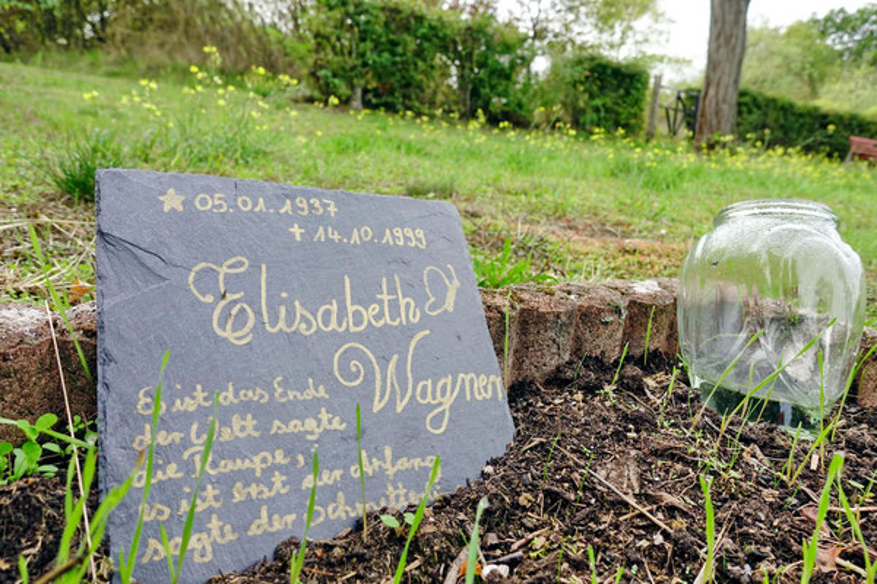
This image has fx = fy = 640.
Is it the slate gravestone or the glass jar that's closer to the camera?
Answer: slate gravestone
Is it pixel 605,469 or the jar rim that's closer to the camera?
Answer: pixel 605,469
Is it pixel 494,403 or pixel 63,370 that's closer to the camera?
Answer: pixel 63,370
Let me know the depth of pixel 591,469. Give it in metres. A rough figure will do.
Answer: 0.43
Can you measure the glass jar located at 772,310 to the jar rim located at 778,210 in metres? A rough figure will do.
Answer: 0.09
